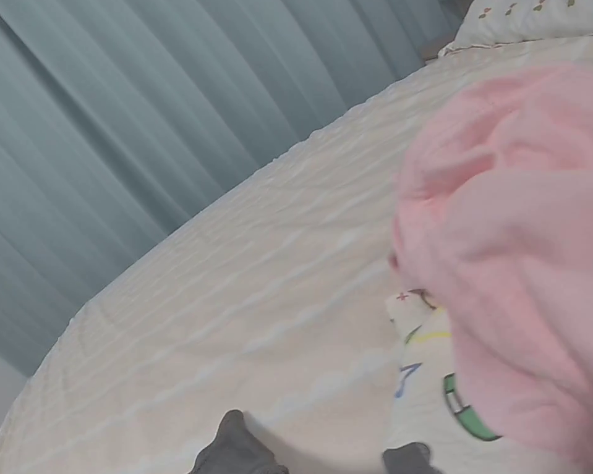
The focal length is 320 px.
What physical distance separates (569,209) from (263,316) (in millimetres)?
248

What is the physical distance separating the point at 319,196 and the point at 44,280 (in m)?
1.849

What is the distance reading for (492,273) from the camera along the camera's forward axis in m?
0.087

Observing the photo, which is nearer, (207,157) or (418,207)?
(418,207)

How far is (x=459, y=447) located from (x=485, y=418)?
1.3cm

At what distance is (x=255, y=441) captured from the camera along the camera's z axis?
0.149m

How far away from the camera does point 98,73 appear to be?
116.4 cm

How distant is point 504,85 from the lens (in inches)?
4.78

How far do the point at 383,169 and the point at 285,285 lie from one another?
8.31 inches

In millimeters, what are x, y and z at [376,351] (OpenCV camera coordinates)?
(47, 65, 175)

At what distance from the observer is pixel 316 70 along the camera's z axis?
1.221 metres

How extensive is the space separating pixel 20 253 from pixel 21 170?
48.9 centimetres

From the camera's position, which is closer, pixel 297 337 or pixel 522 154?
pixel 522 154

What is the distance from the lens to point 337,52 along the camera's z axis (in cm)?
120.0

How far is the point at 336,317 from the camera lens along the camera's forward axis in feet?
0.734

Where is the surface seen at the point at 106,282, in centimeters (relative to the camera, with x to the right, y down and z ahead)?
(-101.8, 20.4, 154.2)

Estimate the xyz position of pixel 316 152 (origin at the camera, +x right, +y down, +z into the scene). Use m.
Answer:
(0.043, -0.179, 0.692)

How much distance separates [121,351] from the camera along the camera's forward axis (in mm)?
435

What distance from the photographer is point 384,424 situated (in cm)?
13.3

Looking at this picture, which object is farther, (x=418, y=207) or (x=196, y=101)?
(x=196, y=101)

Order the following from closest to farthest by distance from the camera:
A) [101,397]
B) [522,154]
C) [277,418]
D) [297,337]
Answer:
[522,154] < [277,418] < [297,337] < [101,397]

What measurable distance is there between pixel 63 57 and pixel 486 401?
5.514 ft

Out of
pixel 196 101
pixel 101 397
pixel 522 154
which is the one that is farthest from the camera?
pixel 196 101
